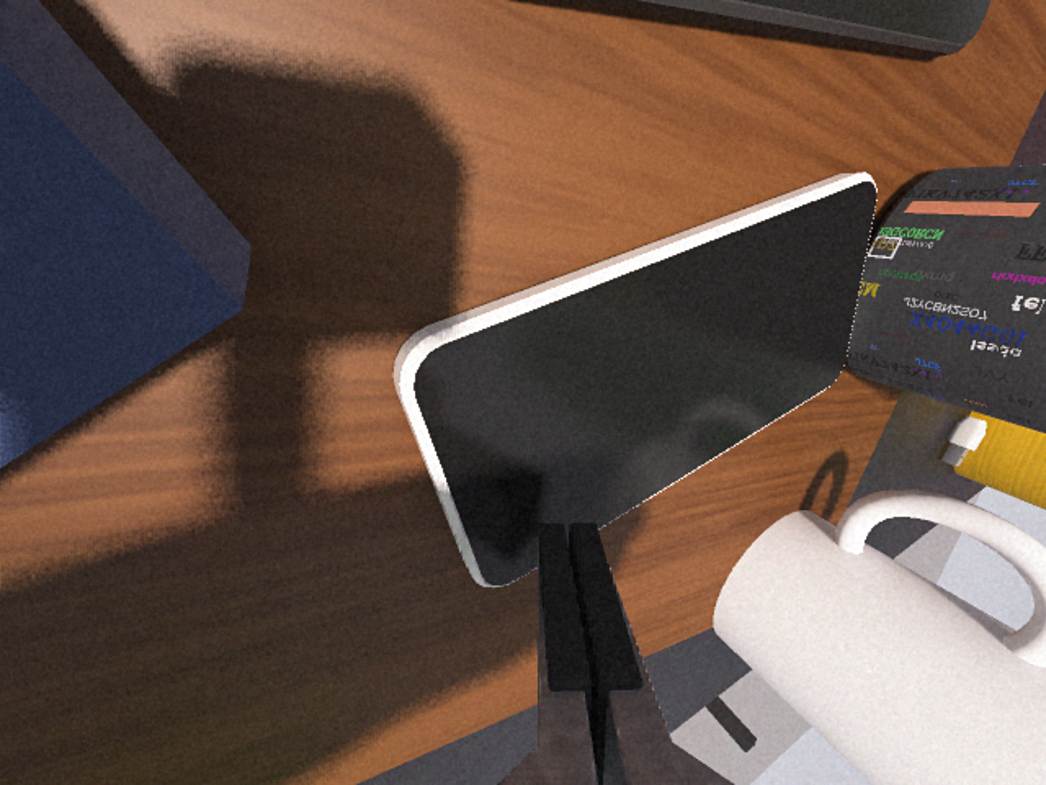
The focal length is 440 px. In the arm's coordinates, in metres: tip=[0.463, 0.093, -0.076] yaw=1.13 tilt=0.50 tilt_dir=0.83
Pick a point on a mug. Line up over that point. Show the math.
Mug: pixel (894, 645)
Where the gripper would land: (546, 540)
Offset right in the image ≈ 0.109 m
Offset up in the image ≈ -0.058 m
Image right, in the arm's axes = (cos(yaw), sin(yaw)) = (cos(1.13), sin(1.13)) = (0.427, 0.904)
Image up, in the arm's axes = (-sin(yaw), cos(yaw)) = (-0.904, 0.427)
Move = offset right * image right + offset up * image up = 0.109 * (0.427, 0.904) + (-0.058) * (-0.904, 0.427) = (0.099, 0.074) m
Target = tip + move = (0.463, 0.093) + (0.099, 0.074) = (0.562, 0.167) m
Distance to move = sqrt(0.099^2 + 0.074^2) = 0.124 m
Already lined up (within 0.02 m)? 0.124 >= 0.02, so no
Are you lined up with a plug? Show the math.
Plug: pixel (963, 439)
Where the gripper would land: (546, 540)
Offset right in the image ≈ 0.289 m
Offset up in the image ≈ -0.056 m (measured in the arm's xy plane; from this camera angle, the point appears above the landing spot)
Image right, in the arm's axes = (cos(yaw), sin(yaw)) = (cos(1.13), sin(1.13)) = (0.427, 0.904)
Image up, in the arm's axes = (-sin(yaw), cos(yaw)) = (-0.904, 0.427)
Move = offset right * image right + offset up * image up = 0.289 * (0.427, 0.904) + (-0.056) * (-0.904, 0.427) = (0.174, 0.237) m
Target = tip + move = (0.463, 0.093) + (0.174, 0.237) = (0.637, 0.330) m
Distance to move = sqrt(0.174^2 + 0.237^2) = 0.294 m
Lined up (within 0.02 m)? 0.294 >= 0.02, so no
